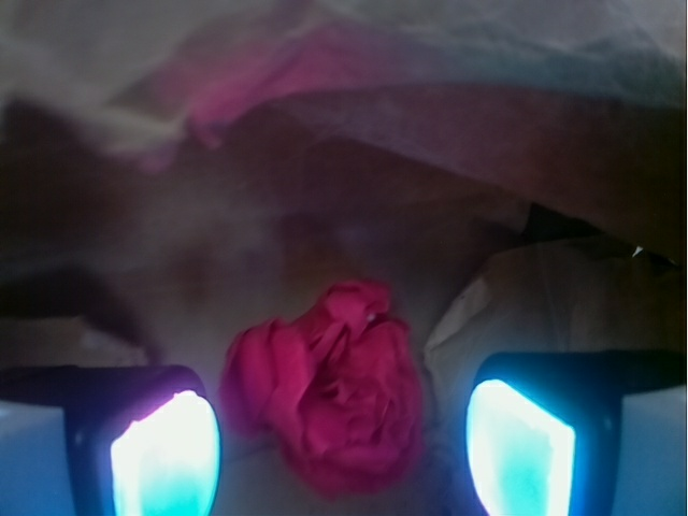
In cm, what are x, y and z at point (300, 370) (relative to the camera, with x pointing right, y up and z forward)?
(-0.6, -2.4, 8.1)

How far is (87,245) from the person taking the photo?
0.11 metres

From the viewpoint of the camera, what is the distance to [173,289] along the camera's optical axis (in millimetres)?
116

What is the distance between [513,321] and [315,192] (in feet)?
0.26

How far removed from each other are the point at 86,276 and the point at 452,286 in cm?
12.2

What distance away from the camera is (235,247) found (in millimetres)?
119

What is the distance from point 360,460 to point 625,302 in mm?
99

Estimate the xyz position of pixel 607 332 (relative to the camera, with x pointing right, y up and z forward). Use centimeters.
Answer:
(9.3, -2.3, 11.0)

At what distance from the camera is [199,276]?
0.12 metres

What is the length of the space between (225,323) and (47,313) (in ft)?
0.19

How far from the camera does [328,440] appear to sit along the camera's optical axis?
0.08 m

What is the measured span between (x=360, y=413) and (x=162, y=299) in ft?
0.24

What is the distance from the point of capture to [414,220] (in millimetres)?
120

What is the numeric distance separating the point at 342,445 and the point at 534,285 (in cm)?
8.3

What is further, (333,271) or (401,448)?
(333,271)

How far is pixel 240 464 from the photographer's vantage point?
0.11 metres

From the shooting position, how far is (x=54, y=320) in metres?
0.11

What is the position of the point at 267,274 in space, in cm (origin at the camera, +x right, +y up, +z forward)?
(-2.0, -0.4, 12.0)

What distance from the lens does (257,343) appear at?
8.5 cm
